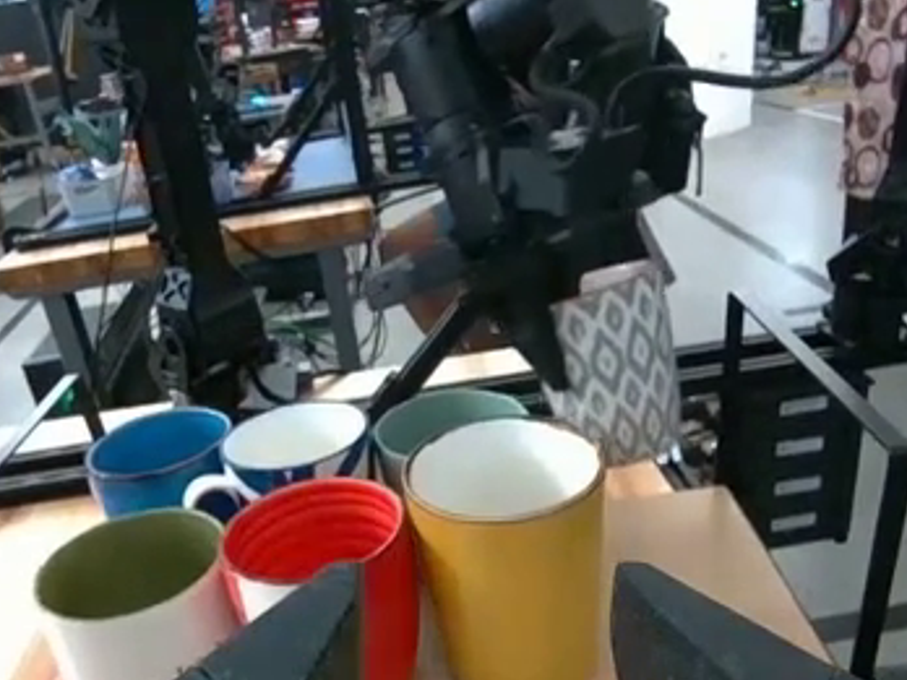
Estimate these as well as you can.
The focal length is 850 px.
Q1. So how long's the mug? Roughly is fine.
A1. 0.11 metres

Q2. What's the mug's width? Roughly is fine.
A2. 0.06 metres

